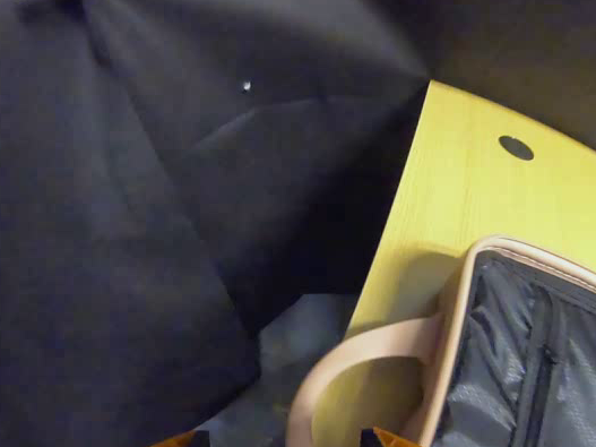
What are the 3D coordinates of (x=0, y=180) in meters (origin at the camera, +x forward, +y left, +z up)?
(0.217, 0.233, 0.051)

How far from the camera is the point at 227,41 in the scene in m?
0.356

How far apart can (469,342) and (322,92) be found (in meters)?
0.420

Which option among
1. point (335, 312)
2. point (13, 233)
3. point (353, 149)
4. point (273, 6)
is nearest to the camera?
point (13, 233)

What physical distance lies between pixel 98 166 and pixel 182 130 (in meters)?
0.116

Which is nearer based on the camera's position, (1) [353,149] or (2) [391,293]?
(2) [391,293]

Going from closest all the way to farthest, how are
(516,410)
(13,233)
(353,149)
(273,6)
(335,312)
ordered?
(516,410) → (13,233) → (273,6) → (353,149) → (335,312)

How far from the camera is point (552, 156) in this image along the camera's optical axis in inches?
16.94

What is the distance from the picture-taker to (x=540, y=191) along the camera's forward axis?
1.236 ft

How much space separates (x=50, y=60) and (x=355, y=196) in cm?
53.5

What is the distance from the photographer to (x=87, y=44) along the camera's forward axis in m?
0.246

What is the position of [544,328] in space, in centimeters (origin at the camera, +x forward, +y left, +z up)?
(20.7, -17.7, -7.8)

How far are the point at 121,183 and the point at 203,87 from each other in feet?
0.500

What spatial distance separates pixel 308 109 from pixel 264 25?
16.2 cm

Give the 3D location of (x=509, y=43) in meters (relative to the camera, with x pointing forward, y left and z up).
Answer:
(0.371, -0.277, 0.289)

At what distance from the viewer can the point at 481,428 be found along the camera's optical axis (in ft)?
0.526

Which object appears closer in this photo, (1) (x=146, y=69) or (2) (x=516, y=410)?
(2) (x=516, y=410)

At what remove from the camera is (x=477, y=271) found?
0.723ft

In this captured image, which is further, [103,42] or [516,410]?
[103,42]

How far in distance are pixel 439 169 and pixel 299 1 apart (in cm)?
28.2

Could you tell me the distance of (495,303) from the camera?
212 millimetres

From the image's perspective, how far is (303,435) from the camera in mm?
173

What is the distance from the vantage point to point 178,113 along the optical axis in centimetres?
37.4
